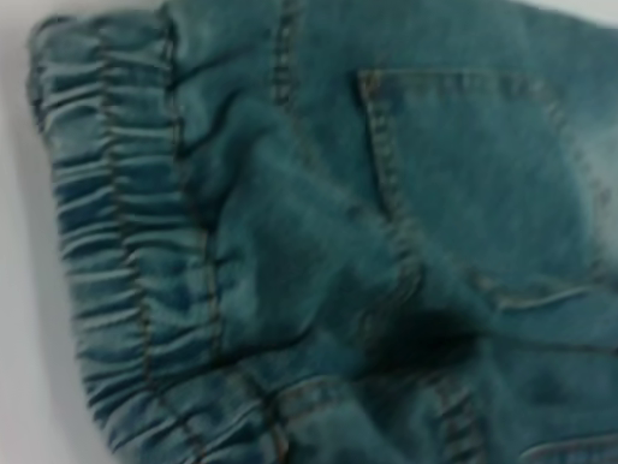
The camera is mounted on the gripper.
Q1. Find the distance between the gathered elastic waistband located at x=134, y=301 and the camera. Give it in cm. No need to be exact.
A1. Roughly 22 cm

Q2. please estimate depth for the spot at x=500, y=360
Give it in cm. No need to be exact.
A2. Roughly 28 cm

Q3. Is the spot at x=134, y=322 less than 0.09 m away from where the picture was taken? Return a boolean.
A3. False

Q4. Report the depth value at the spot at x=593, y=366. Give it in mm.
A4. Roughly 306 mm

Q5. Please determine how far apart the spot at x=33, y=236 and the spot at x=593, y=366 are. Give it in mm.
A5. Roughly 224 mm

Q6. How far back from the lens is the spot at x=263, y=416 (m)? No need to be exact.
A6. Roughly 0.23 m

